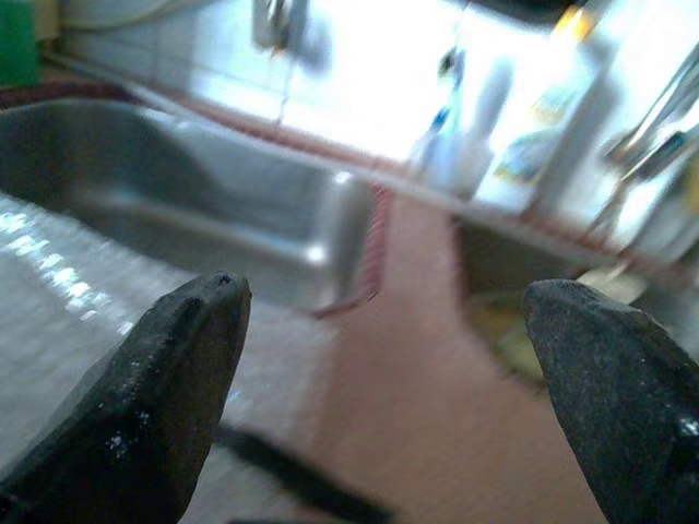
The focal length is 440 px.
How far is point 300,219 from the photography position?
1.953ft

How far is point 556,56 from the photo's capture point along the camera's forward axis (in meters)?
0.476

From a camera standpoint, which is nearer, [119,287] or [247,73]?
[119,287]

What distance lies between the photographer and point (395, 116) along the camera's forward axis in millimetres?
608

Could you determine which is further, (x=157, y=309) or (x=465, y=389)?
(x=465, y=389)

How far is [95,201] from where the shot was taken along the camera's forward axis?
582mm

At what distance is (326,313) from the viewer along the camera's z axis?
0.293m

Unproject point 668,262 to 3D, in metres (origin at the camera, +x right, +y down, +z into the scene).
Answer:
(0.428, 0.008, 0.579)

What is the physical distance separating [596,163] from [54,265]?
24.78 inches

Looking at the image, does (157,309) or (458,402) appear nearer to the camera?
(157,309)

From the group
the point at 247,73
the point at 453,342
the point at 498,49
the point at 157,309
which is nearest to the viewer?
the point at 157,309

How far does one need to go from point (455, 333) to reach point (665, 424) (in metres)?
0.257

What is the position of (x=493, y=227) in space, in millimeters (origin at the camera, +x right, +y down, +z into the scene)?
(180, -36, 543)

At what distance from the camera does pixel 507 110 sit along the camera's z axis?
1.723 ft

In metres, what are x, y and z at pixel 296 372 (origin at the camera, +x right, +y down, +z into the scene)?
(-0.026, 0.058, 0.220)

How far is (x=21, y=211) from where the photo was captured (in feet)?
0.822

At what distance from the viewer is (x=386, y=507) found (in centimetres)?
19.3

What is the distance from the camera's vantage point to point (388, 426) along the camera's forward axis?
231 millimetres

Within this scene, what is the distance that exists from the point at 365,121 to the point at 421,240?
25.8 cm

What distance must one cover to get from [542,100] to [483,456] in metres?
0.416

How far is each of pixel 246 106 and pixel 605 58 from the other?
0.475 meters

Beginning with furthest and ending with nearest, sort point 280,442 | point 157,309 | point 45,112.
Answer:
point 45,112
point 280,442
point 157,309

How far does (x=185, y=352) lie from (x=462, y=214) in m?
0.498
